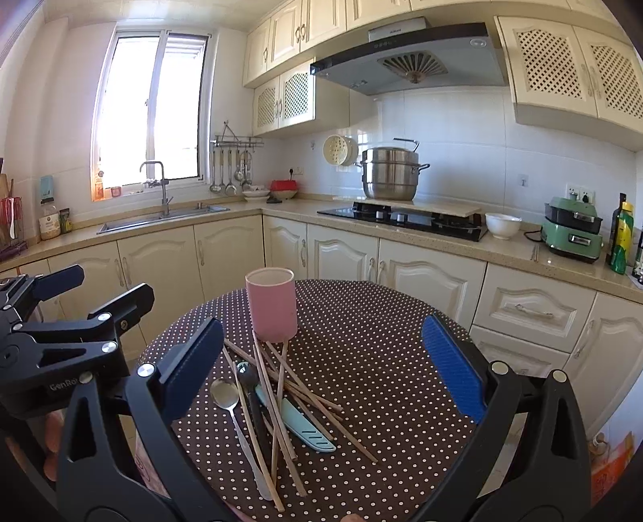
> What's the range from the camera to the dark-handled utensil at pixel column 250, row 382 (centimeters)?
About 28.6 cm.
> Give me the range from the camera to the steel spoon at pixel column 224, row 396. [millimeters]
259 mm or so.
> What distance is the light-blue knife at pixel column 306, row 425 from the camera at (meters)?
Estimated at 0.229 m.
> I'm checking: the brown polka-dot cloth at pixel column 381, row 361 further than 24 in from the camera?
no
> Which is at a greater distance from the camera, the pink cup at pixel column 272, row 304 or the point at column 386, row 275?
Farther: the point at column 386, row 275
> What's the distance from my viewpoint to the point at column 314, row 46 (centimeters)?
It's 107.5 cm away.
